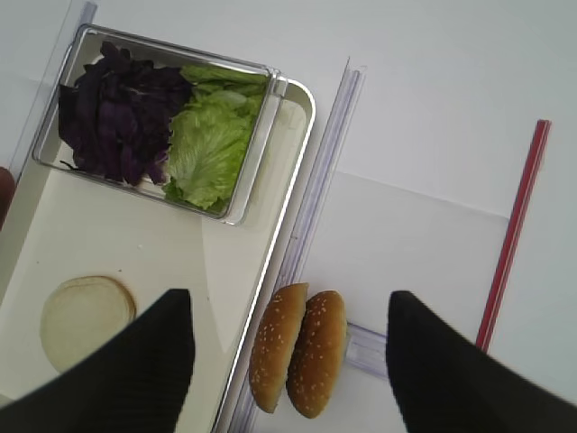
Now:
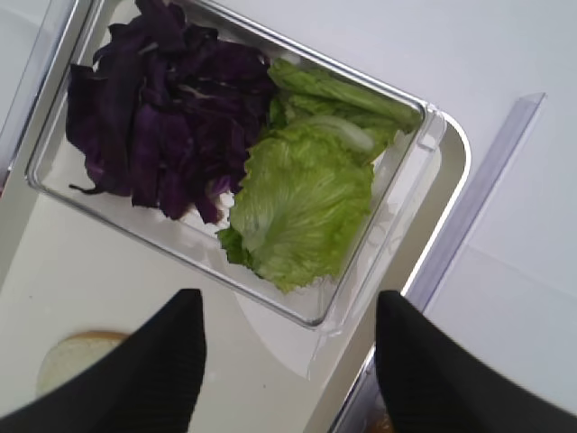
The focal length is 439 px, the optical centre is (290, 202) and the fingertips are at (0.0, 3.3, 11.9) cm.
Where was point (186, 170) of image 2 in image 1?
[134, 141]
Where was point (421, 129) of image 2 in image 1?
[269, 84]
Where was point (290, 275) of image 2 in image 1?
[208, 197]
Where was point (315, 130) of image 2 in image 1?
[210, 98]
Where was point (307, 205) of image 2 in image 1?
[213, 148]
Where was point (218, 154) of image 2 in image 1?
[158, 134]
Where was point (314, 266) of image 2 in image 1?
[223, 188]
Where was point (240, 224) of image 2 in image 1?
[173, 171]
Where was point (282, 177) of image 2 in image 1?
[196, 134]
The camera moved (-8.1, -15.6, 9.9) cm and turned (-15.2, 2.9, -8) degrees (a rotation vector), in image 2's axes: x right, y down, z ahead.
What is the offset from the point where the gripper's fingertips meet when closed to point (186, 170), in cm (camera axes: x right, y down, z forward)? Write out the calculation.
Same point in image 1: (134, 141)
Lens distortion: small
Corrected for the turn = (134, 141) rotated by (15.2, -2.9, 8) degrees = (114, -14)
Parallax in y = -14 − 170 = -184 px
Pixels from centre = -14 − 202 = -216 px
Depth = (focal length × move down − pixels from centre × move ahead) ÷ parallax = (439 × (-15.6) − (-216) × 9.9) ÷ (-184) = (-6848.4 − (-2138.4)) ÷ (-184) = -4710 ÷ (-184) = 25.6 cm
Right of the camera = (x − centre x) × depth ÷ focal length = (186 − 290) × 25.6 ÷ 439 = -6.1 cm
Down from the camera = (y − centre y) × depth ÷ focal length = (170 − 202) × 25.6 ÷ 439 = -1.9 cm
Offset = (right, down, depth) − fingertips = (-6.1, -1.9, 25.6) − (0.0, 3.3, 11.9) = (-6.1, -5.2, 13.7) cm
Would closing now pinch that exact spot? no
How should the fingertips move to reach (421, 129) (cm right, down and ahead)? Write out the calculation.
Same point in image 1: (269, 84)
Lens distortion: small
Corrected for the turn = (269, 84) rotated by (15.2, -2.9, 8) degrees = (270, -58)
Parallax in y = -58 − 129 = -187 px
Pixels from centre = -58 − 202 = -260 px
Depth = (focal length × move down − pixels from centre × move ahead) ÷ parallax = (439 × (-15.6) − (-260) × 9.9) ÷ (-187) = (-6848.4 − (-2574)) ÷ (-187) = -4274.4 ÷ (-187) = 22.9 cm
Right of the camera = (x − centre x) × depth ÷ focal length = (421 − 290) × 22.9 ÷ 439 = 6.8 cm
Down from the camera = (y − centre y) × depth ÷ focal length = (129 − 202) × 22.9 ÷ 439 = -3.8 cm
Offset = (right, down, depth) − fingertips = (6.8, -3.8, 22.9) − (0.0, 3.3, 11.9) = (6.8, -7.1, 11.0) cm
Would closing now pinch that exact spot? no
